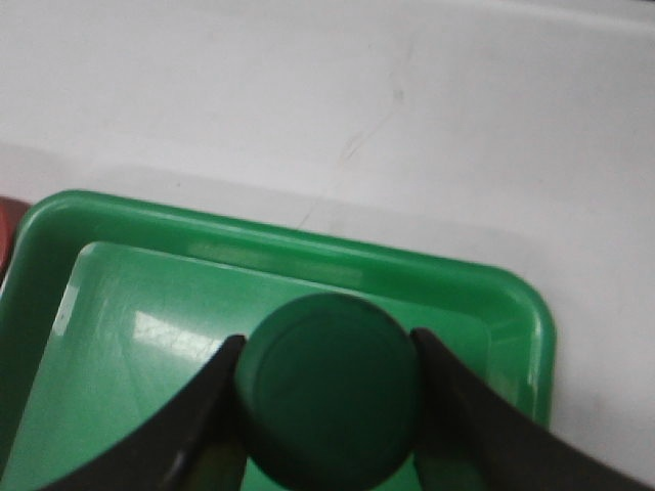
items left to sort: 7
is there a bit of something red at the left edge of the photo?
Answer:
yes, a bit of something red shows at the left edge.
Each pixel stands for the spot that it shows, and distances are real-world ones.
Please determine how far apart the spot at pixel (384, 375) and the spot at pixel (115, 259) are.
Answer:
206 millimeters
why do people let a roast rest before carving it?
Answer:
resting helps the meat hold on to its juices when it's cut.
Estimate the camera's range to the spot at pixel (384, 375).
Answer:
95 millimeters
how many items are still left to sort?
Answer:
there are 7 items left to sort.
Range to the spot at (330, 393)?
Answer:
93 millimeters
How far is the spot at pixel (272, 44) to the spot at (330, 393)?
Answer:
244 millimeters
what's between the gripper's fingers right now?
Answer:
there's a dark green, rounded object between the fingers.
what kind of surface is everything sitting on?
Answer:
it's a plain whitish surface with a few faint marks on it.
